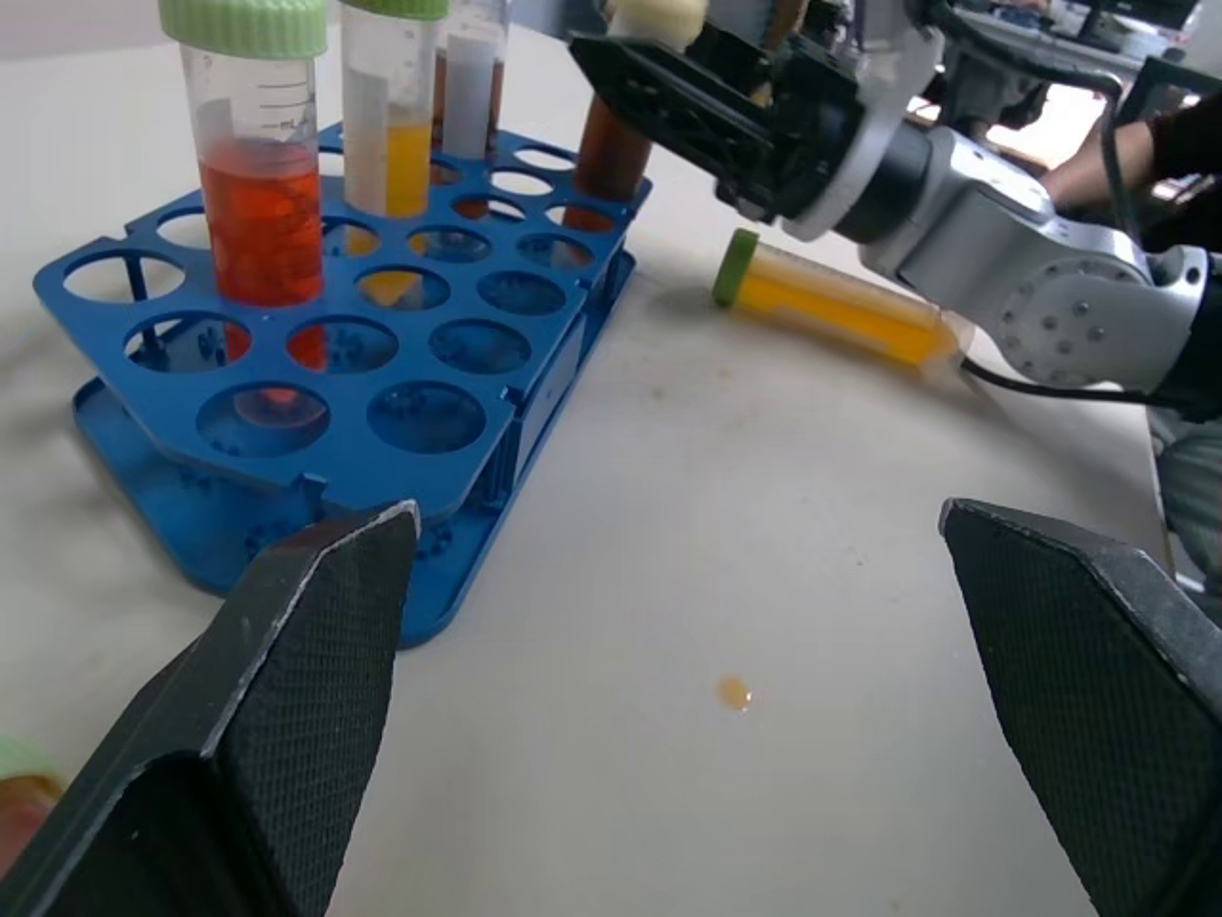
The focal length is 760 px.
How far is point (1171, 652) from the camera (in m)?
0.062
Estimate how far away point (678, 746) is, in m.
0.176
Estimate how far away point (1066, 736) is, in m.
0.075
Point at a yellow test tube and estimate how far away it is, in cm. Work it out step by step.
Position in the image: (766, 281)
Endpoints: (723, 264), (958, 343)
Apparent size = √((958 − 723)² + (343 − 264)²) = 248 px
Physical size ≈ 11.1 cm
Depth = focal length × physical size / apparent size = 760 × 11.1 / 248 = 34.0 cm
